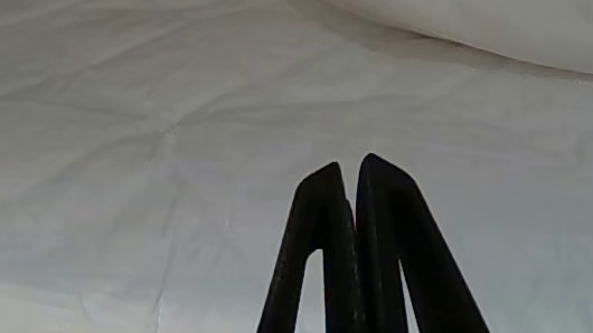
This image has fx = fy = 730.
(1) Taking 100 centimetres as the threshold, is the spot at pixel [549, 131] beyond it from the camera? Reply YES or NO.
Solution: NO
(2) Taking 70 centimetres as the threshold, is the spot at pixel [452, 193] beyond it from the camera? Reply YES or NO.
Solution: NO
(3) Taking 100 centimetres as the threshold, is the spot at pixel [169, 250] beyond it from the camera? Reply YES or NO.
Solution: NO
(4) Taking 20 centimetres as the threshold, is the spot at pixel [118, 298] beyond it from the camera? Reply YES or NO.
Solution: YES
